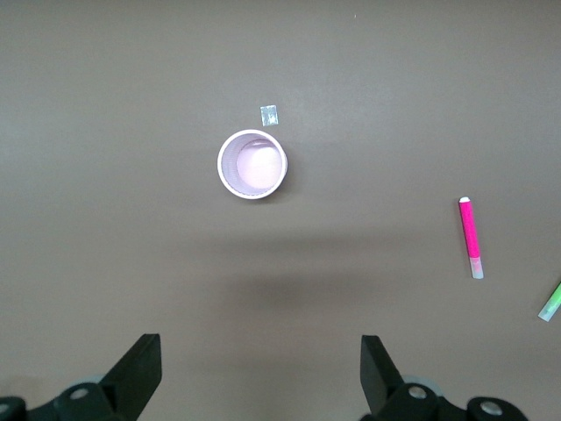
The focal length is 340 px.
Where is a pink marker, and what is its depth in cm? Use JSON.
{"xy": [470, 232], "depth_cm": 52.4}
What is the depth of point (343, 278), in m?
0.56
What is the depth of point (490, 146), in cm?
51.2
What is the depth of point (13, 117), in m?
0.55
